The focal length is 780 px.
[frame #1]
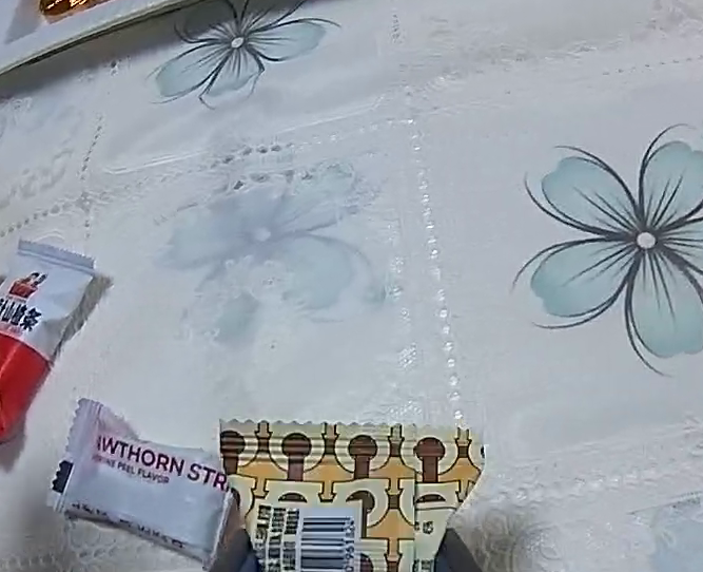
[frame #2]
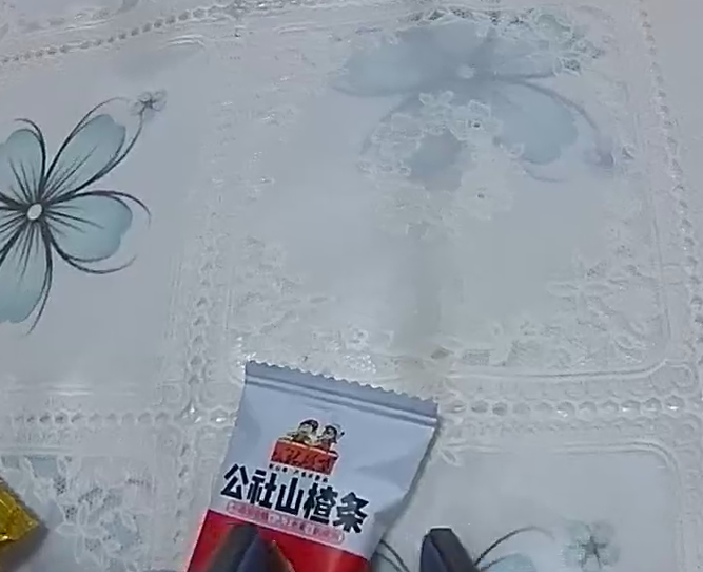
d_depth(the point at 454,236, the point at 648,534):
4.0 cm
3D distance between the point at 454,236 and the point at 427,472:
6.0 cm
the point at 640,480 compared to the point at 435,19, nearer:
The point at 640,480
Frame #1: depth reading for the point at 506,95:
25.8 cm
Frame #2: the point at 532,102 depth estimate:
21.0 cm
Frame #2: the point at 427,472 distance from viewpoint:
17.3 cm
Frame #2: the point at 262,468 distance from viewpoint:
17.6 cm
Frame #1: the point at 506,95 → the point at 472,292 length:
7.6 cm
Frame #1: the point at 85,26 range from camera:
32.0 cm
